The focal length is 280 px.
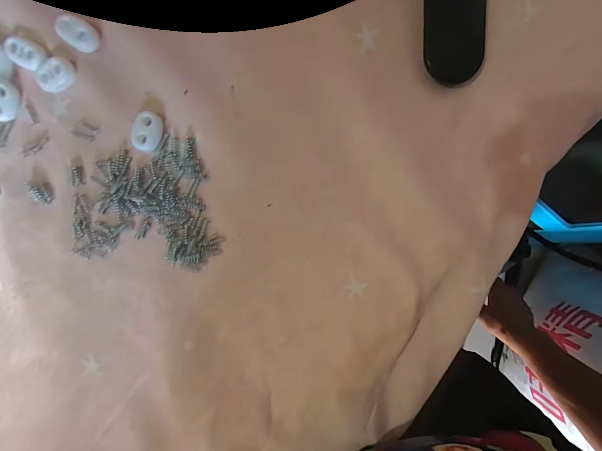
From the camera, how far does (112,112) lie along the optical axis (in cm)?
16.6

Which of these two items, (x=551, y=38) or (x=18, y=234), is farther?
(x=18, y=234)

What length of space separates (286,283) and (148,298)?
83mm

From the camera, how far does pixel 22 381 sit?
0.171 m

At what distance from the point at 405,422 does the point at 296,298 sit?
12.5 centimetres

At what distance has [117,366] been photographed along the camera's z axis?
17.3 cm

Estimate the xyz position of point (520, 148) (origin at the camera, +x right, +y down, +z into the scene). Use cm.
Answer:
(12.0, -4.2, 15.3)

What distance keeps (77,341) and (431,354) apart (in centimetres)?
22.6

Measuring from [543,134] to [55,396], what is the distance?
32.0cm

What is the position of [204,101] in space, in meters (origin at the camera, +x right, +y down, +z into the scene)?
(-0.055, -0.071, 0.162)

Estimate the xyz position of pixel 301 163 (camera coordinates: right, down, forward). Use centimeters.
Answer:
(0.0, -3.6, 16.1)

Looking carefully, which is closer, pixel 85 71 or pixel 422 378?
pixel 85 71

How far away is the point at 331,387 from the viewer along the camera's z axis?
0.552 ft

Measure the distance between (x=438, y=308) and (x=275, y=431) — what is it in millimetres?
126

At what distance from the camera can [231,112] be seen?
162 millimetres

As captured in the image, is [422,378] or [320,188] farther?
[422,378]

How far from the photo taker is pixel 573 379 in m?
0.324

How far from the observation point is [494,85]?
6.06 inches

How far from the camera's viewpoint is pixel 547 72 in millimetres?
151

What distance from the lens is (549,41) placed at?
0.151m

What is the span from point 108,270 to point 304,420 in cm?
15.0
